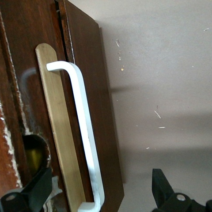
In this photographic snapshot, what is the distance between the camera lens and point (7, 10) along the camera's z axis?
0.142 metres

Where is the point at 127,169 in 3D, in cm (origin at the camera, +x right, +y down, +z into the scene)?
(4.2, 12.5, 33.0)

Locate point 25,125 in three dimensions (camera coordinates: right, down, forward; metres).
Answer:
(-0.067, 0.016, 0.144)

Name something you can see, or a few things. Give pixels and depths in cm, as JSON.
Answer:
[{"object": "handle", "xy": [82, 132], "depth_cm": 17.7}]

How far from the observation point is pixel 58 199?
0.167 metres

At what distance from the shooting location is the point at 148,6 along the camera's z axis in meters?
0.270

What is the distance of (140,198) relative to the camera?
33.0 cm

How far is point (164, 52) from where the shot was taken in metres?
0.271

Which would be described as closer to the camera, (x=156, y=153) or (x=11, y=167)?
(x=11, y=167)

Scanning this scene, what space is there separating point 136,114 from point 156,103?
0.131 feet

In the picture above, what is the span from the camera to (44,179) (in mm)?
137

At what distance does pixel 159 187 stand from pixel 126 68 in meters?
0.218

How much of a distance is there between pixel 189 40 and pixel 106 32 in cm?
13.8

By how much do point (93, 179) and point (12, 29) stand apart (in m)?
0.159

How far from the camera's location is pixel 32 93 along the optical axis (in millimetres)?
155

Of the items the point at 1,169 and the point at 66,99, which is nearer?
the point at 1,169

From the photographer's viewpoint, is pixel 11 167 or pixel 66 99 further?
pixel 66 99

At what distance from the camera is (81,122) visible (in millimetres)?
176
